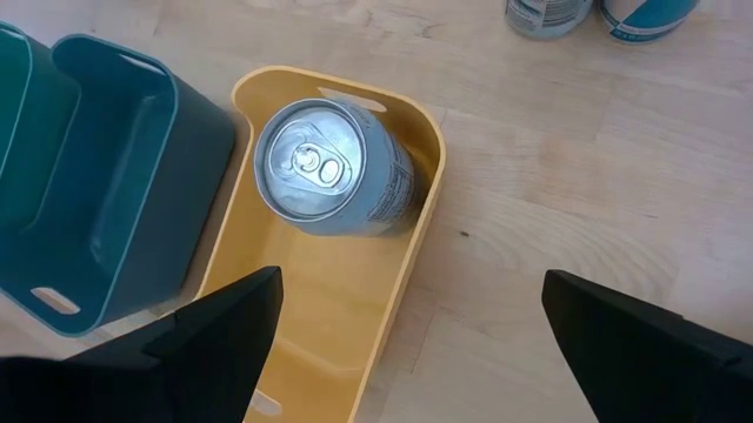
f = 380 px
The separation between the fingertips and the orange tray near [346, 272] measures 18.2 cm.
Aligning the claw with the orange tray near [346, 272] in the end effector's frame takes 3.4 cm to the left and 8.6 cm down.
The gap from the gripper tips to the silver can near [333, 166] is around 7.2 cm.
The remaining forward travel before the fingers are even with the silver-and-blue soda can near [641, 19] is 14.8 cm.
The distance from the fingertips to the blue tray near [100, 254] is 37.0 cm.
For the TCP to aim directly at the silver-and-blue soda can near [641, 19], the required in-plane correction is 14.2 cm to the right and 8.5 cm up.
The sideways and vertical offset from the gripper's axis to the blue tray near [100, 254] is 27.4 cm to the left and 10.6 cm down.
